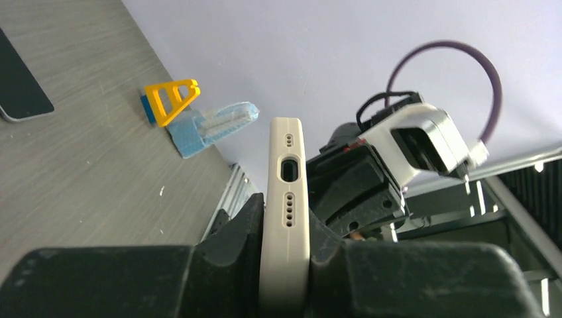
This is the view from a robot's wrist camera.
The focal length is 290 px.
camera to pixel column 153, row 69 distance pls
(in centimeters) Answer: 73.3 centimeters
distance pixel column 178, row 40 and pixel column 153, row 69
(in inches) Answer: 4.3 inches
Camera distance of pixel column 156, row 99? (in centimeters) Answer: 64.7 centimeters
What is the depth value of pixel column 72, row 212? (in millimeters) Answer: 441 millimeters
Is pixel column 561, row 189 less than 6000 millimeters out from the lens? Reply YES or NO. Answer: YES
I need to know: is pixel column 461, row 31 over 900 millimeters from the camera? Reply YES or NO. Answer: NO
